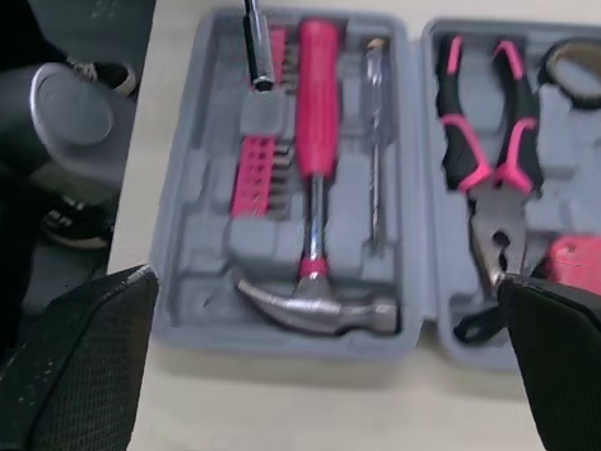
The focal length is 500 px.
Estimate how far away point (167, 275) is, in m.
0.225
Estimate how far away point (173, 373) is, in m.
0.221
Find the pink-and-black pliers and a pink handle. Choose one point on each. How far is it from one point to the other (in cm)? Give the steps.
Pink-and-black pliers: at (499, 189), depth ≈ 24.4 cm
Pink handle: at (318, 106), depth ≈ 26.1 cm
Gap across the image ≈ 9.9 cm
Depth gap = 26.1 - 24.4 = 1.7 cm
Distance = √(gap across the image² + depth gap²) = √(9.9² + 1.7²) = 10.0 cm
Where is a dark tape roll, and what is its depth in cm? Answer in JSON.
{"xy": [592, 55], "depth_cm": 27.9}
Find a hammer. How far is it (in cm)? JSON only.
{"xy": [312, 310], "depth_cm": 21.8}
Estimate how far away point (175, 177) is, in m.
0.245
